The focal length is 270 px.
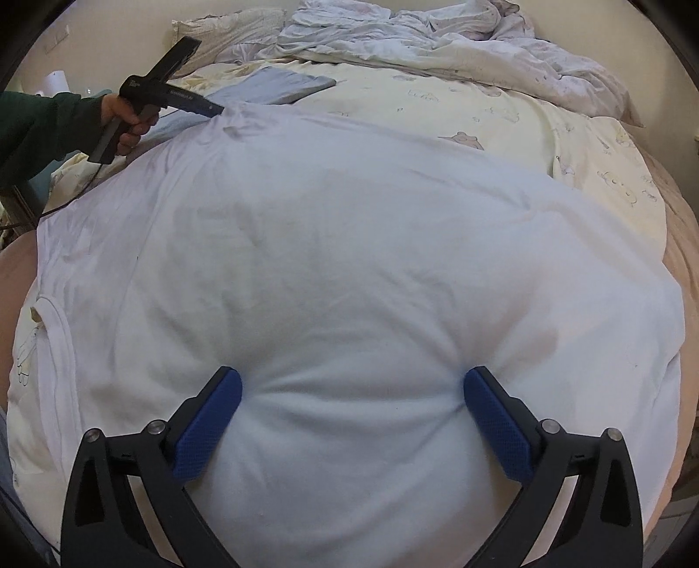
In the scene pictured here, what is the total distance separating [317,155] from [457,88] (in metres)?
0.347

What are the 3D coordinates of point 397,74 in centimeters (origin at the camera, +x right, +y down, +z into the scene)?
(8.9, -44.0, 40.0)

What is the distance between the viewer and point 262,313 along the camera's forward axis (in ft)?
0.367

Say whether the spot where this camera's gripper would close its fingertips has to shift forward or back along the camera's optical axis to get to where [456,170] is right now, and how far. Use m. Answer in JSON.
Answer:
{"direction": "forward", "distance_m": 0.040}

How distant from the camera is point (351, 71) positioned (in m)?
0.432

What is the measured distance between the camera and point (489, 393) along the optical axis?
0.078m

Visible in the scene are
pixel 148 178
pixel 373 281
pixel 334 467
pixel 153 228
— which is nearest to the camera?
pixel 334 467

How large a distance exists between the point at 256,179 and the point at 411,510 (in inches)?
8.19

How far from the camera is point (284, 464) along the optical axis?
7.8 cm

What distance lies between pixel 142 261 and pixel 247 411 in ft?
0.417

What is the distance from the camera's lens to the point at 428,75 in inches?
15.80

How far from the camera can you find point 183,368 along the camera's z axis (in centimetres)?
9.7

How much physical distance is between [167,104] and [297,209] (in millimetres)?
293

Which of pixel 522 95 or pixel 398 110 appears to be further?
pixel 522 95

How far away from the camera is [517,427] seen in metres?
0.062

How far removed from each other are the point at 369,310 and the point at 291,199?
0.300 feet

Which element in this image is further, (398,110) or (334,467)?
(398,110)

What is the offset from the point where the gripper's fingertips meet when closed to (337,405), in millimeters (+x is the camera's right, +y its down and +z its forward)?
(-7, 3, -40)

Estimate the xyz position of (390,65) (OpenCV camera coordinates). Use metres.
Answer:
(0.085, -0.514, 0.440)

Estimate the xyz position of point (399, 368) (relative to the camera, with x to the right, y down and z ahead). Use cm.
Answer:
(1.7, 2.7, 9.6)

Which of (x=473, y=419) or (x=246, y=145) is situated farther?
(x=246, y=145)

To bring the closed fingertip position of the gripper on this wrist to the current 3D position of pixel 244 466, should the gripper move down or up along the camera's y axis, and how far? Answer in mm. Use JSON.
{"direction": "down", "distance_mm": 25}

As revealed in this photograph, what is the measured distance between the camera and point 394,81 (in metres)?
0.348

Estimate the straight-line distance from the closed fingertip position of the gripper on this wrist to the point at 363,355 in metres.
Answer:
0.032

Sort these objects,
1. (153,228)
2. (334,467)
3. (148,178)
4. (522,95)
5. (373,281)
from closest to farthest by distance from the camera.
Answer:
(334,467) → (373,281) → (153,228) → (148,178) → (522,95)

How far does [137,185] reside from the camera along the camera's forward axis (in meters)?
0.202

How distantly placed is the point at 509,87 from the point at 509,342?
0.548 meters
